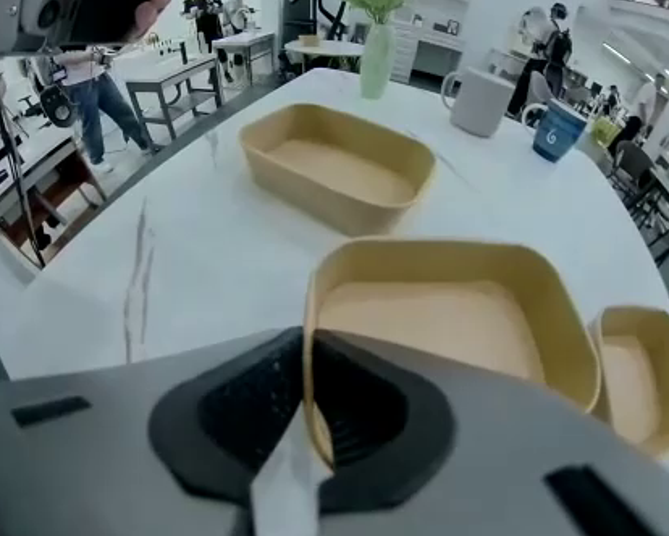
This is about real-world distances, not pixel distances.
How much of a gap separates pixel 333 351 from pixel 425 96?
528 mm

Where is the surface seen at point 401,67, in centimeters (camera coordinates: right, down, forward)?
(94.5, -254.0, 242.7)

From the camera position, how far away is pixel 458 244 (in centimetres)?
15.5

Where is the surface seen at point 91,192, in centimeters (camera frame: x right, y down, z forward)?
(-159.7, -40.9, 109.7)

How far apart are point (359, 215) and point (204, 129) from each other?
2081 millimetres

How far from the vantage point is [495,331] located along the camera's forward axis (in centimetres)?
16.4

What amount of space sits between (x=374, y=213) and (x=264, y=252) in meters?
0.085

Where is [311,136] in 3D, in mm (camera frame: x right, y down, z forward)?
(-26, -153, 254)

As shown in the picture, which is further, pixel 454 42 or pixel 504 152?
pixel 454 42

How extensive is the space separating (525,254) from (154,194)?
0.321 metres

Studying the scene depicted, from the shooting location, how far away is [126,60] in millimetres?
2052

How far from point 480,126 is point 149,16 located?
43.1cm

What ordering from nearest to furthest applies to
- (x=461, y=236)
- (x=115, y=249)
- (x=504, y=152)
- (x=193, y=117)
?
(x=115, y=249), (x=461, y=236), (x=504, y=152), (x=193, y=117)

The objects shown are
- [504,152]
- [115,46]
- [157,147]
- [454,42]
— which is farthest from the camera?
[454,42]

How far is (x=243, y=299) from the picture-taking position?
15.6cm

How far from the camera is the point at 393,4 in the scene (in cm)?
22.5

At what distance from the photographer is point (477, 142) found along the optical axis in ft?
1.043

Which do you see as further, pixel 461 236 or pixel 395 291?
pixel 461 236

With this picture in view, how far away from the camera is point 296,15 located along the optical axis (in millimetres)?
1519

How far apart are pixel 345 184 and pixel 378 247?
9.9 centimetres

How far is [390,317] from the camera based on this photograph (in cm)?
16.0

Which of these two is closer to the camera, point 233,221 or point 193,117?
point 233,221

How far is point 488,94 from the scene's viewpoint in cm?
27.2
